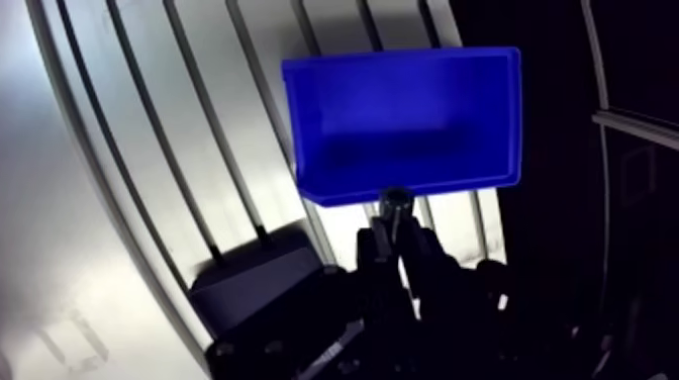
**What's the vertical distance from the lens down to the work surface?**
The lens's height over the work surface is 0.326 m.

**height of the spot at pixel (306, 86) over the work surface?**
The spot at pixel (306, 86) is 0.024 m above the work surface.

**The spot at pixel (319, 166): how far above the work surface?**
Measured up from the work surface, the spot at pixel (319, 166) is at 0.022 m.

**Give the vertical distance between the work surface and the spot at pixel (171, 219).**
The spot at pixel (171, 219) is 0.000 m above the work surface.

